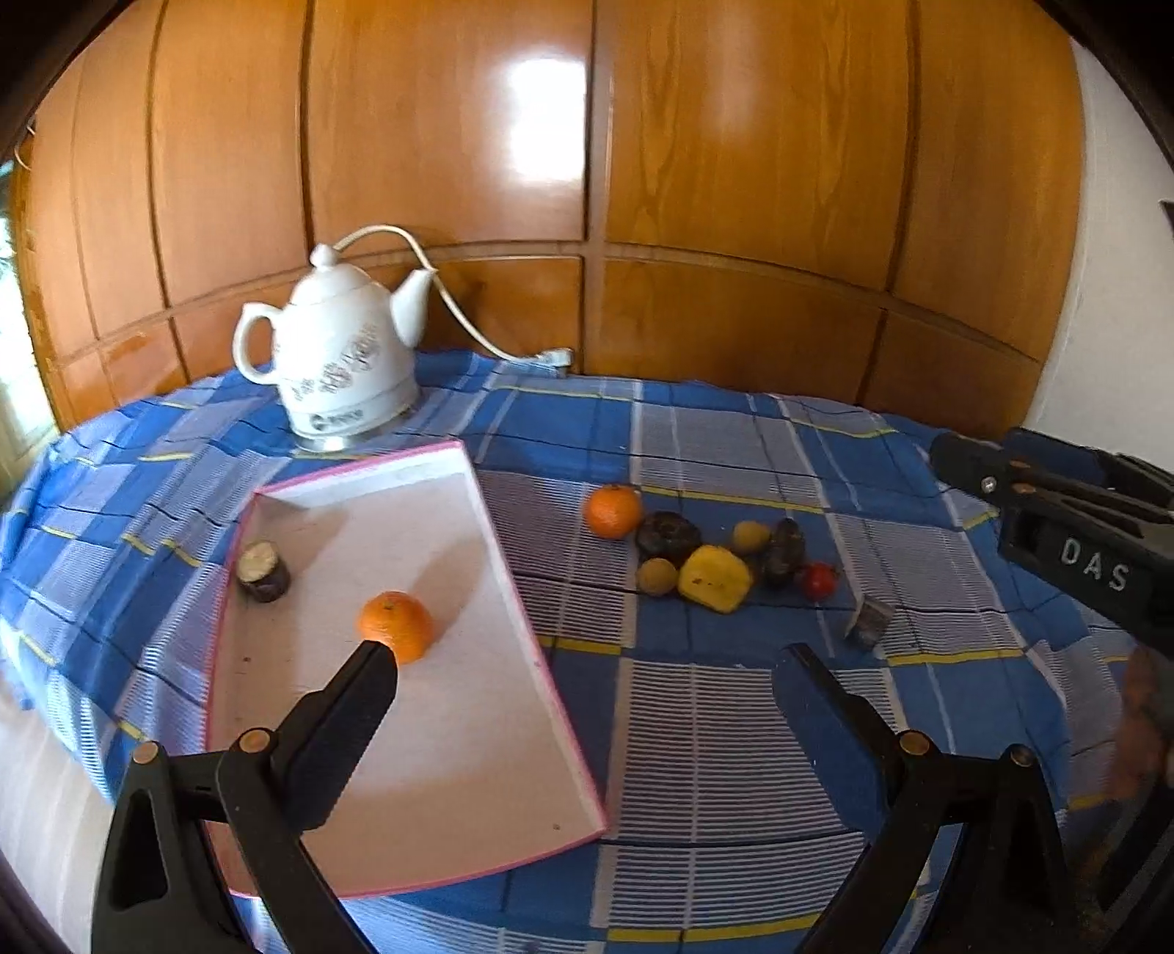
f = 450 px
The white kettle or the dark round fruit at (666,534), farther from camera? The white kettle
How far should the jaws open to grab the dark round fruit at (666,534)? 44 mm
Find which of the red tomato and the blue checked cloth lies farther from the camera. The red tomato
